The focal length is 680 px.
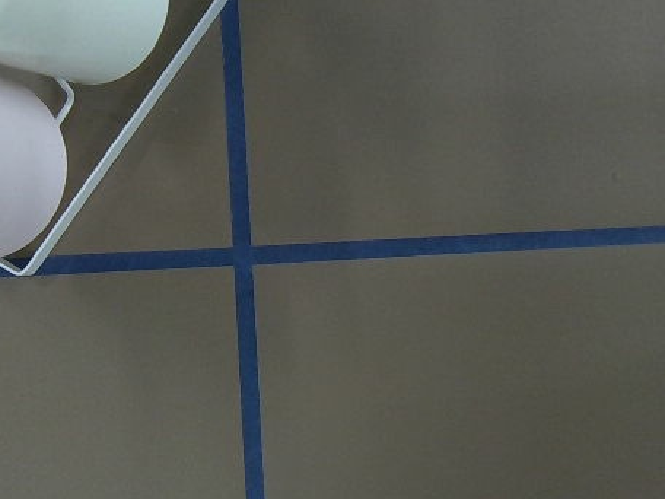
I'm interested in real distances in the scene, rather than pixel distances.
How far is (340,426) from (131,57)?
210mm

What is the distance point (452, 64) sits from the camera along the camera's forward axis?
37.3cm

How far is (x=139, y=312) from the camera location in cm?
35.4

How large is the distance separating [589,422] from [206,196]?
0.241 m

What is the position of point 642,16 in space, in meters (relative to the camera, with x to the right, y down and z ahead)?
(0.170, -0.127, 0.383)

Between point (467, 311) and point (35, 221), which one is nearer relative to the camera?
point (35, 221)

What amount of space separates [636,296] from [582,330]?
35 millimetres

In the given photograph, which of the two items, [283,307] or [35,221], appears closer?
[35,221]

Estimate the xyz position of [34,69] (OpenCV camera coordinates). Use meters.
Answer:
(-0.110, -0.066, 0.251)

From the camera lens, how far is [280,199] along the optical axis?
36.3cm

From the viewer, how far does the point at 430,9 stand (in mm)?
374

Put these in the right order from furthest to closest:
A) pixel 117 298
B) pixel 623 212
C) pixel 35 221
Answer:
pixel 623 212 → pixel 117 298 → pixel 35 221

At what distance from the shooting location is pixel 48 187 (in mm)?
259

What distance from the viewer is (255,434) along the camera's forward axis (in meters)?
0.356

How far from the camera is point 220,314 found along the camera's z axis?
0.357 m

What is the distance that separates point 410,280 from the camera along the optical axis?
36.6 centimetres

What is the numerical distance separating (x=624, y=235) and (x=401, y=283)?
0.412ft

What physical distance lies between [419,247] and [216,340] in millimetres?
119

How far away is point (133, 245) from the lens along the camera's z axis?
35.5 cm

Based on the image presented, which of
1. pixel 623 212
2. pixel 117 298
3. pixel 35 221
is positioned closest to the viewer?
pixel 35 221

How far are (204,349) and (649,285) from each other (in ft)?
0.801

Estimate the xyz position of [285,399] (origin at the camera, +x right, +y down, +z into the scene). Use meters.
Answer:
(-0.025, 0.080, 0.358)
